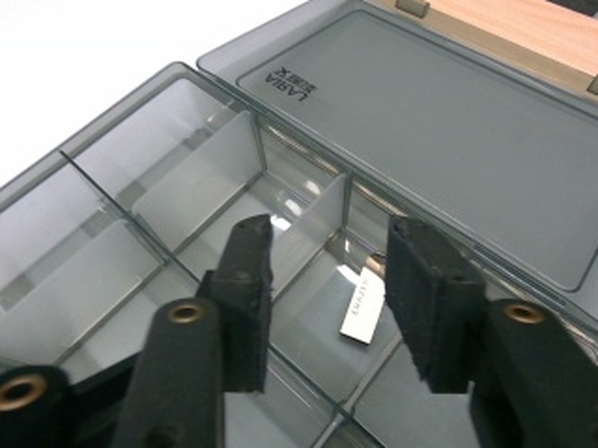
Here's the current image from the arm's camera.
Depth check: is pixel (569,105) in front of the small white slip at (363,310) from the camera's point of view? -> No
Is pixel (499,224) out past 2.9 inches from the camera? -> Yes
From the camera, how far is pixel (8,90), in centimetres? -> 23.8 centimetres
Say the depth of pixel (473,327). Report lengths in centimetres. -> 7.3 centimetres
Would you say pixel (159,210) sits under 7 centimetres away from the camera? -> No
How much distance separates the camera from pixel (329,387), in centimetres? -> 15.0 centimetres
